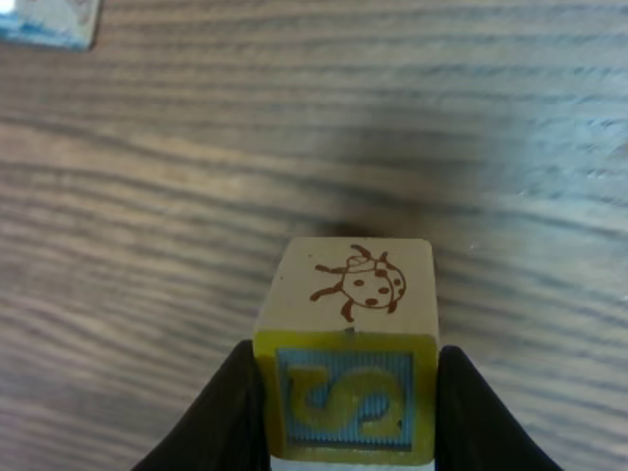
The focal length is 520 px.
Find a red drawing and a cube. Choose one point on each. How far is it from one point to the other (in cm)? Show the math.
Red drawing: at (374, 282), depth ≈ 9.5 cm
Cube: at (345, 339), depth ≈ 8.0 cm
Gap in the image plane ≈ 0.8 cm
Depth gap = 9.5 - 8.0 = 1.5 cm
Distance = √(gap in the image plane² + depth gap²) = √(0.8² + 1.5²) = 1.7 cm
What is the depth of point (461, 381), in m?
0.077
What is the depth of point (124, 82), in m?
0.144
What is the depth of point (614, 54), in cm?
12.5
